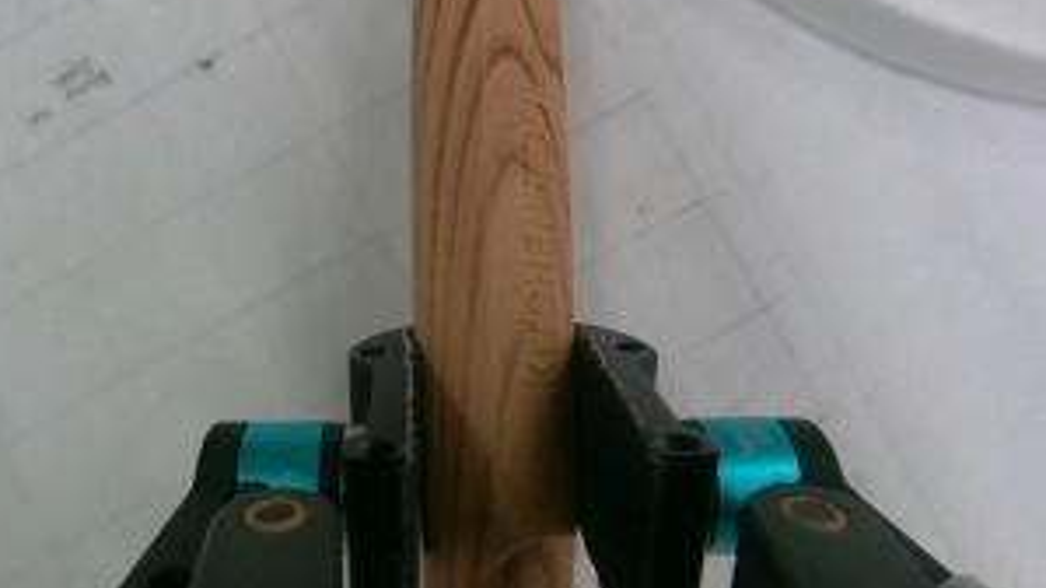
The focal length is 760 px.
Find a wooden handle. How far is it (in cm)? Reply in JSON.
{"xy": [495, 323], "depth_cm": 9.2}
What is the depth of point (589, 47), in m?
0.118
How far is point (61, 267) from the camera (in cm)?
11.9
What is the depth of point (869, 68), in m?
0.116
